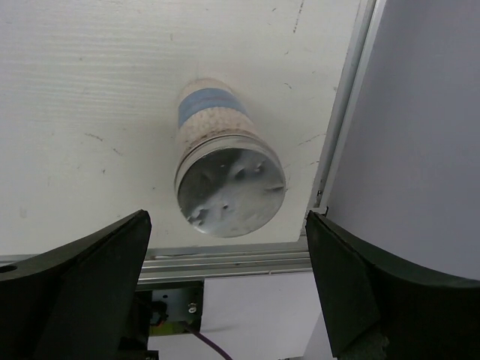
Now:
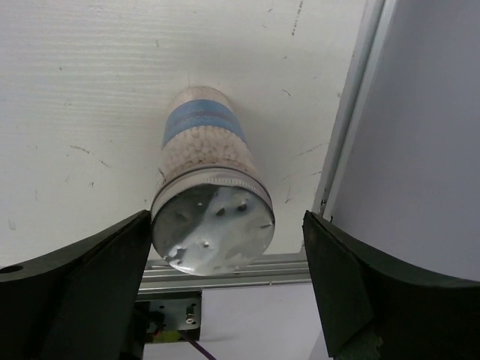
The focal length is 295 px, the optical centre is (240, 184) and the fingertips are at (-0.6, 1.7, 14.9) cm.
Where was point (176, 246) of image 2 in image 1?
[199, 207]
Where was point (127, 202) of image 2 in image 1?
[136, 190]
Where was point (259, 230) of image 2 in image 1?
[273, 192]
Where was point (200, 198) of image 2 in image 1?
[223, 160]
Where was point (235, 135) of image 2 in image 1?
[245, 115]
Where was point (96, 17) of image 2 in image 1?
[116, 12]
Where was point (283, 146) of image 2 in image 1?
[282, 136]
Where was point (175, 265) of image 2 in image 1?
[198, 226]
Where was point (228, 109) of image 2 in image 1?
[235, 97]
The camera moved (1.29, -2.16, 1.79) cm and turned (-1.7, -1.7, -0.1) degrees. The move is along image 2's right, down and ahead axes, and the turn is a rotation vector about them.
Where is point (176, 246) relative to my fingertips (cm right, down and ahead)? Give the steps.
Same point in image 1: (199, 207)
Lens distortion: small
With the camera's turn undone = (199, 207) rotated by (1.7, 1.7, 0.1) degrees = (208, 198)
Shift in y = 198 - 246 = -48 px
Pixels from centre = 198 - 184 = 14 px
Depth = (focal length * move down - pixels from centre * move ahead) / shift = (295 * (-2.16) - 14 * 1.79) / (-48) = (-637.2 - 25.06) / (-48) = -662.26 / (-48) = 13.8 cm
Right of the camera = (x - centre x) * depth / focal length = (176 - 240) * 13.8 / 295 = -3.0 cm
Down from the camera = (y - centre y) * depth / focal length = (246 - 184) * 13.8 / 295 = 2.9 cm
Offset = (right, down, depth) - fingertips = (-3.0, 2.9, 13.8) - (-0.6, 1.7, 14.9) = (-2.4, 1.2, -1.1) cm
If I closed now, would that point be between the fingertips? maybe
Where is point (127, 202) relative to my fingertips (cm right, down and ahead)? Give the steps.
Same point in image 1: (136, 190)
Lens distortion: small
With the camera's turn undone = (136, 190) rotated by (1.7, 1.7, 0.1) degrees = (146, 181)
Shift in y = 181 - 202 = -21 px
Pixels from centre = 181 - 184 = -3 px
Depth = (focal length * move down - pixels from centre * move ahead) / shift = (295 * (-2.16) - (-3) * 1.79) / (-21) = (-637.2 - (-5.37)) / (-21) = -631.83 / (-21) = 30.1 cm
Right of the camera = (x - centre x) * depth / focal length = (127 - 240) * 30.1 / 295 = -11.5 cm
Down from the camera = (y - centre y) * depth / focal length = (202 - 184) * 30.1 / 295 = 1.8 cm
Offset = (right, down, depth) - fingertips = (-11.5, 1.8, 30.1) - (-0.6, 1.7, 14.9) = (-10.9, 0.1, 15.2) cm
If I closed now, would that point be between the fingertips? no
